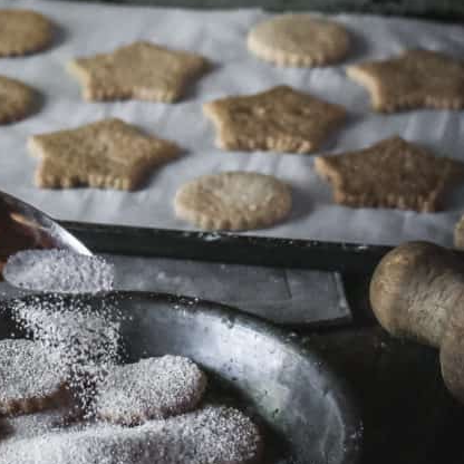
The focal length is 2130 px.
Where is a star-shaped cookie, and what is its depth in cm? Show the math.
Position in the image: (98, 156)
Edges: (36, 156), (182, 152)
Span in pixels = sqrt((182 - 36)**2 + (156 - 152)**2) = 146 px
Real span ~ 7.4 cm
Distance = focal length * real span / span in pixels = 2130 * 7.4 / 146 = 108.0 cm
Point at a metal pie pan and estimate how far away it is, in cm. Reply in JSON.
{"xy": [145, 332], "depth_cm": 89.4}
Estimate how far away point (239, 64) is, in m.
1.179
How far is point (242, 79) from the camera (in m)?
1.163
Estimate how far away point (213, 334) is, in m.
0.882
